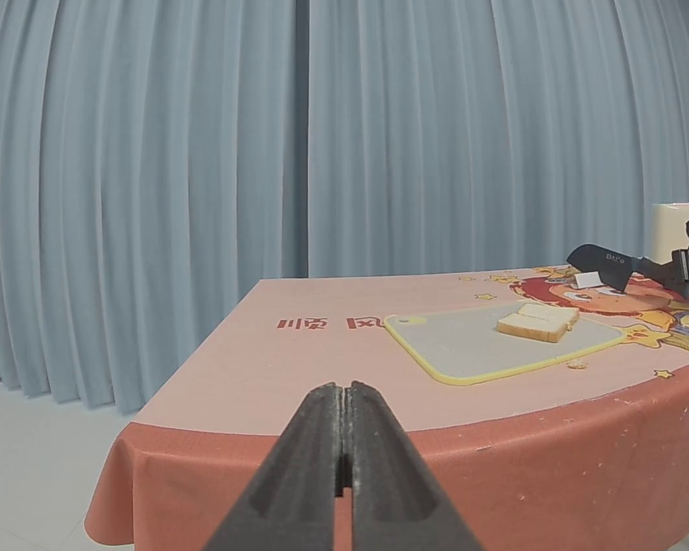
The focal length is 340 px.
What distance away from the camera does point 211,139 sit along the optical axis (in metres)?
1.155

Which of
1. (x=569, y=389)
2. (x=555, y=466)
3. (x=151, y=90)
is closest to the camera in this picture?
(x=555, y=466)

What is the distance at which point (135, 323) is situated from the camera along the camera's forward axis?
4.176 feet

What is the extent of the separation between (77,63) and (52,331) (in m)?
1.188

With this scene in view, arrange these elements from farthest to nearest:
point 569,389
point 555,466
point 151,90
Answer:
point 151,90 > point 569,389 > point 555,466

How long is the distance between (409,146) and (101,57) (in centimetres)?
134.8

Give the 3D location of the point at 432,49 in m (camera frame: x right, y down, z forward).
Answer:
(0.365, -0.891, 1.151)

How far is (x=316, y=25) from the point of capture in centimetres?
106.3

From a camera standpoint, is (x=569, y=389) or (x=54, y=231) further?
(x=54, y=231)

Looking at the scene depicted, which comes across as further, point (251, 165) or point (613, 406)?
point (251, 165)

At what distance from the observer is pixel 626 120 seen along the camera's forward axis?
1.224 meters

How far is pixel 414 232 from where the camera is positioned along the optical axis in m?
1.259

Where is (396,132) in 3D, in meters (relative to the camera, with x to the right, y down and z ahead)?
(0.202, -0.537, 1.210)

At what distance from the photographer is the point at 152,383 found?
129.7cm

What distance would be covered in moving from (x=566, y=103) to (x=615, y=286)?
1121 mm

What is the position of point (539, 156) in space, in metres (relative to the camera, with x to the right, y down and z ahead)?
(0.820, -0.472, 1.248)

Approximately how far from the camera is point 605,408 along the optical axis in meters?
0.218

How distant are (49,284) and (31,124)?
720mm

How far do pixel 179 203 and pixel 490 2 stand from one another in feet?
5.087

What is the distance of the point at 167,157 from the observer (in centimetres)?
117.1

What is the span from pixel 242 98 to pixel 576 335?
1239 mm

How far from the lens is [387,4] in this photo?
1103 millimetres

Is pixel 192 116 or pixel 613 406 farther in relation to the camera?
pixel 192 116
